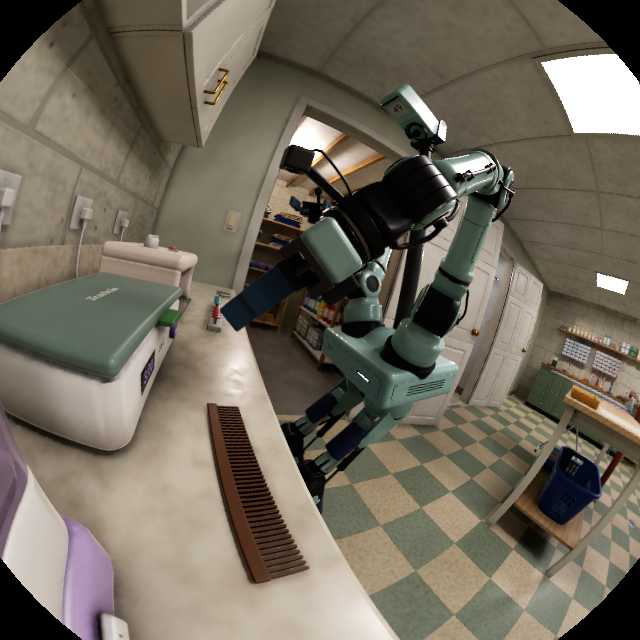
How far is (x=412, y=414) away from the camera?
1865 mm

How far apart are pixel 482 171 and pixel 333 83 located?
1.633m

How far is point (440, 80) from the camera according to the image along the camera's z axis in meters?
0.747

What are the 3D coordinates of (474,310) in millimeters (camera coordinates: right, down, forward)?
(1301, -80, 1733)

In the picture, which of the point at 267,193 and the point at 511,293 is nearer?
the point at 267,193

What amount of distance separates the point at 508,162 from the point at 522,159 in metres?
0.140

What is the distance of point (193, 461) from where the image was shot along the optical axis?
13.6cm

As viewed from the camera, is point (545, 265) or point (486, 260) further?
point (545, 265)

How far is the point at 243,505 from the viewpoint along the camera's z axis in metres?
0.113

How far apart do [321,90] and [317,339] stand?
2.514 meters

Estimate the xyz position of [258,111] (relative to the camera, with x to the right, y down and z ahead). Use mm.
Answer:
(-353, -1197, 980)

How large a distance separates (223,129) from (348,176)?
2062mm

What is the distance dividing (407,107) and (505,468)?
2.471 m

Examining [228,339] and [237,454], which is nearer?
[237,454]

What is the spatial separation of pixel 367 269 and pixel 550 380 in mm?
4605

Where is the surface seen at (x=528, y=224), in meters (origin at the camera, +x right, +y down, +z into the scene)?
(2.343, -1.073, 1.823)

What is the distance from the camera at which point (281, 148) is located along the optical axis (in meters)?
1.097

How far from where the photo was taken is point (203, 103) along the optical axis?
44.7 centimetres

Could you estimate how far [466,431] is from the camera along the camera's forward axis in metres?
1.934

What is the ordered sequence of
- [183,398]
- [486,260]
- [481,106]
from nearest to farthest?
[183,398] → [481,106] → [486,260]

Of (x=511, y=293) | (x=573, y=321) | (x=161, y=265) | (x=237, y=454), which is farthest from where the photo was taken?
(x=573, y=321)

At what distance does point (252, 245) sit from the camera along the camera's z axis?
1209 millimetres

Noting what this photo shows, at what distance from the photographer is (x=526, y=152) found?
0.933 metres
